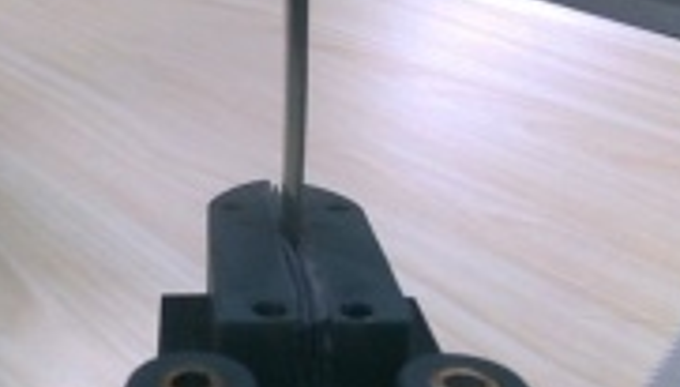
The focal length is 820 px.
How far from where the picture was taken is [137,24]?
0.514 meters

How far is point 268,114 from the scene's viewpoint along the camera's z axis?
0.440 m

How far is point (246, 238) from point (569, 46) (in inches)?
16.33

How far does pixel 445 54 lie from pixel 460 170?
98 mm

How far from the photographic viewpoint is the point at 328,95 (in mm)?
452

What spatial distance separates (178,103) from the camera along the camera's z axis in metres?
0.450

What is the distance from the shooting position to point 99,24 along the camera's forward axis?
1.693ft

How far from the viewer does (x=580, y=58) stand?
0.470 m

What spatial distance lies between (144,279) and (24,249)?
6.5 cm

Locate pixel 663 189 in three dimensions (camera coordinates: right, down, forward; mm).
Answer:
(142, -2, 393)

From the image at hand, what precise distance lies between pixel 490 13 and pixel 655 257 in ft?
0.661

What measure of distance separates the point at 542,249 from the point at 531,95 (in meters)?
0.110

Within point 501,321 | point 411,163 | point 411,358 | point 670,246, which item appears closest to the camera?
point 411,358

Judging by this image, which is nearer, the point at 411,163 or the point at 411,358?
the point at 411,358

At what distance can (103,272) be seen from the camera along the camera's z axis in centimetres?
35.8

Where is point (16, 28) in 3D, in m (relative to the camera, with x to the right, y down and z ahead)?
(-0.215, -0.111, 0.518)

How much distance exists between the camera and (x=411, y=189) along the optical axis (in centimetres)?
39.6

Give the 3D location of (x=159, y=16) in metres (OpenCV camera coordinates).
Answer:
(-0.117, -0.115, 0.518)

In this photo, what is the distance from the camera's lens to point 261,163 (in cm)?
41.2

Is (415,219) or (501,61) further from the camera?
(501,61)

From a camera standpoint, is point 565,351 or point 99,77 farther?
point 99,77

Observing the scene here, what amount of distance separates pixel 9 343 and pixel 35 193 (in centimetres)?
9.6

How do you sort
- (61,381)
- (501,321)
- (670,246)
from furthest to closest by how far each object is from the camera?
(670,246) → (501,321) → (61,381)
